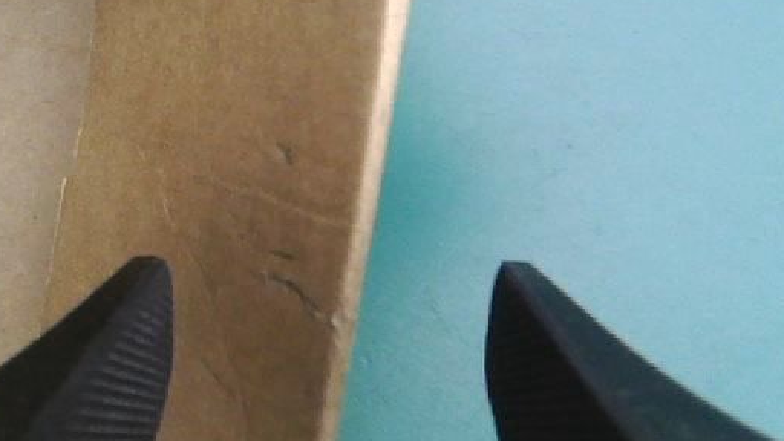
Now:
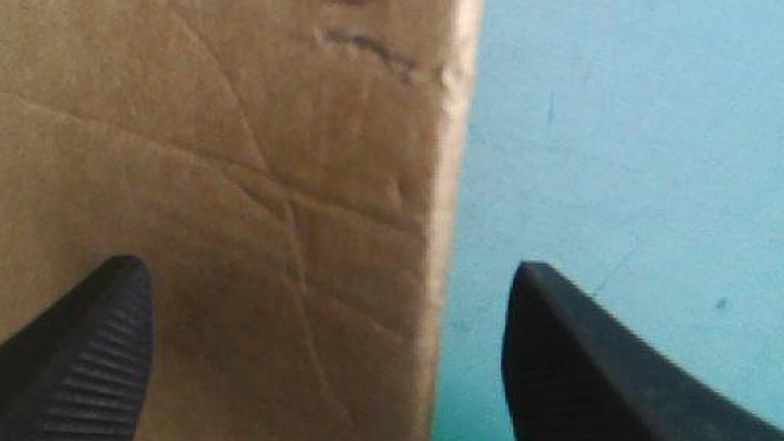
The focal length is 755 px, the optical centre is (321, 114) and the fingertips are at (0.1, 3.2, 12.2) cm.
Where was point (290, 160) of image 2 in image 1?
[242, 358]
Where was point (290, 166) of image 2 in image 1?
[242, 362]
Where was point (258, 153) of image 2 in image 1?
[223, 350]
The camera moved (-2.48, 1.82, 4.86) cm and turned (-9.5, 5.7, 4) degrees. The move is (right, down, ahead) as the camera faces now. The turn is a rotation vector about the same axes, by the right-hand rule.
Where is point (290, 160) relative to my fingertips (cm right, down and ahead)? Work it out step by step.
In image 1: (242, 358)
Lens distortion: small
Without the rotation = (242, 358) rotated by (9.5, -5.7, -4) degrees = (182, 235)
Parallax in x = 182 - 290 = -108 px
Pixels from centre = 182 - 321 = -139 px
Depth = (focal length × move right - pixels from centre × move ahead) / parallax = (755 × (-2.48) - (-139) × 4.86) / (-108) = (-1872.4 - (-675.54)) / (-108) = -1196.86 / (-108) = 11.1 cm
Right of the camera = (x - centre x) × depth / focal length = (290 - 321) × 11.1 / 755 = -0.5 cm
Down from the camera = (y - centre y) × depth / focal length = (160 - 114) × 11.1 / 755 = 0.7 cm
From the fingertips = (right, down, depth) - fingertips = (-0.5, 0.7, 11.1) - (0.1, 3.2, 12.2) = (-0.6, -2.5, -1.1) cm
Is that point where the fingertips would close? no
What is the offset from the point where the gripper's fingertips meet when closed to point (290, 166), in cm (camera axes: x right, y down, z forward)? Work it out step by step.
In image 1: (242, 362)
Lens distortion: small
Without the rotation = (242, 362) rotated by (9.5, -5.7, -4) degrees = (183, 239)
Parallax in x = 183 - 290 = -107 px
Pixels from centre = 183 - 321 = -138 px
Depth = (focal length × move right - pixels from centre × move ahead) / parallax = (755 × (-2.48) - (-138) × 4.86) / (-107) = (-1872.4 - (-670.68)) / (-107) = -1201.72 / (-107) = 11.2 cm
Right of the camera = (x - centre x) × depth / focal length = (290 - 321) × 11.2 / 755 = -0.5 cm
Down from the camera = (y - centre y) × depth / focal length = (166 - 114) × 11.2 / 755 = 0.8 cm
From the fingertips = (right, down, depth) - fingertips = (-0.5, 0.8, 11.2) - (0.1, 3.2, 12.2) = (-0.6, -2.4, -1.0) cm
Is that point where the fingertips would close? no
